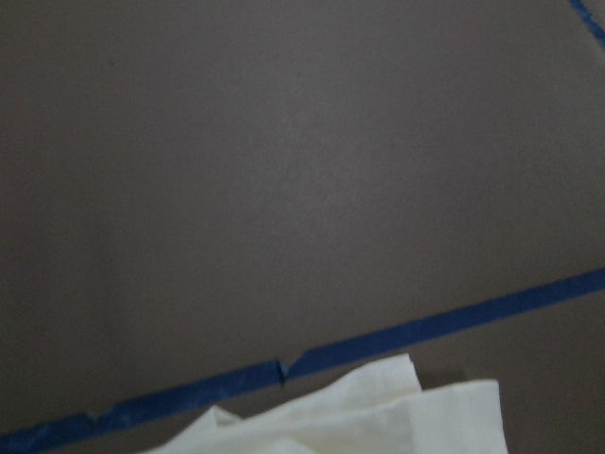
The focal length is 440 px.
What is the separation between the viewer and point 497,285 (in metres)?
0.219

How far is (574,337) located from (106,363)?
0.215 meters

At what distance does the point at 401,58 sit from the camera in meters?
0.288

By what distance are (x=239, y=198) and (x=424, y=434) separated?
0.456 ft

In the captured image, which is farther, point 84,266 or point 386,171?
point 386,171

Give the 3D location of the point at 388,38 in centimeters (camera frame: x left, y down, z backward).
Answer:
(-5.7, -12.6, -29.5)

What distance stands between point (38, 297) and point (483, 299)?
0.676ft

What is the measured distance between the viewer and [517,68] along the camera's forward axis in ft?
0.967

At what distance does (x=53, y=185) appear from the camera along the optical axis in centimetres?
21.9

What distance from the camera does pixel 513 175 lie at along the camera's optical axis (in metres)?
0.252

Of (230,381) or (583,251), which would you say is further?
(583,251)

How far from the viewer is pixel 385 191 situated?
238mm

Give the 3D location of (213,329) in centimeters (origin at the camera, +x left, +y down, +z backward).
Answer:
(4.0, 4.6, -19.3)

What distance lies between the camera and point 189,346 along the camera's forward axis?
0.620ft

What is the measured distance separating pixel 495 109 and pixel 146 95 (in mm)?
212

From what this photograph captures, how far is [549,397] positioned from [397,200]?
0.380 feet

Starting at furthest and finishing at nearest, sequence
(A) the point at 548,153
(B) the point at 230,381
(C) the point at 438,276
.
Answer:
(A) the point at 548,153
(C) the point at 438,276
(B) the point at 230,381

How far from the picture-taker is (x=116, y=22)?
27.5cm

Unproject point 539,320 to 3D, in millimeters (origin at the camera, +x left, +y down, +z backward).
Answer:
(-115, 46, -212)

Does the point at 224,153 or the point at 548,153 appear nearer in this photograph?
the point at 224,153

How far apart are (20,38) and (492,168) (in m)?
0.290

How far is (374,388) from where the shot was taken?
18.8 cm

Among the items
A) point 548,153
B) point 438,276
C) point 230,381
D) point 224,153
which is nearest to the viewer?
point 230,381
